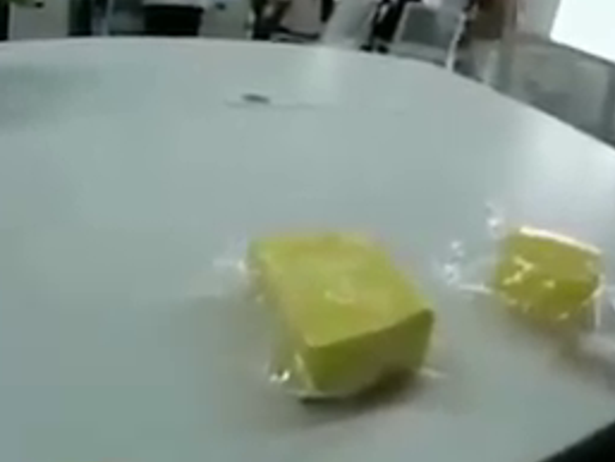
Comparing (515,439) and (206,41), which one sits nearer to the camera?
(515,439)

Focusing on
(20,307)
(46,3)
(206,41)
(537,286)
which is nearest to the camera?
(20,307)

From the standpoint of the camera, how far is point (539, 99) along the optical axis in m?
1.540

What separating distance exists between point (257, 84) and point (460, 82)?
60.9 centimetres

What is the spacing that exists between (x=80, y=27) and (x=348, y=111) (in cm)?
289.4

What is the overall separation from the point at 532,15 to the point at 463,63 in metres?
2.457

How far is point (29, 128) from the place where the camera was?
49.3cm

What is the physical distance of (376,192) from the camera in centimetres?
46.2

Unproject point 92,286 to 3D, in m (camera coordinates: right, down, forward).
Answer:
(-0.129, 0.031, 0.282)

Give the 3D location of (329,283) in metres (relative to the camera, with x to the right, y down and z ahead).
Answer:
(0.010, 0.026, 0.245)

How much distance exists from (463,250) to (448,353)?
13.4 cm

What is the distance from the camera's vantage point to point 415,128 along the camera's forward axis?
680mm

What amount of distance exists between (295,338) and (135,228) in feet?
0.597

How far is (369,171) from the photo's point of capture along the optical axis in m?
0.508

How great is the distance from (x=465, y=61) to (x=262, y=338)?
3613 millimetres

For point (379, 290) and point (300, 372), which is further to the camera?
point (379, 290)

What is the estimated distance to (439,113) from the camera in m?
0.799

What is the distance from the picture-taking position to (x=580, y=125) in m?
1.531

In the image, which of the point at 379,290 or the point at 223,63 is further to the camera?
the point at 223,63

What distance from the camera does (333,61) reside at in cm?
108.1

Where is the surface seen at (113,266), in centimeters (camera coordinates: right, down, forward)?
(-12.2, 2.1, 30.2)

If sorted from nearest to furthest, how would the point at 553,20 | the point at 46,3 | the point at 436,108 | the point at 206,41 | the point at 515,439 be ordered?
the point at 515,439 < the point at 436,108 < the point at 206,41 < the point at 46,3 < the point at 553,20

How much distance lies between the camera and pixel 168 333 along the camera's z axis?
0.846 ft
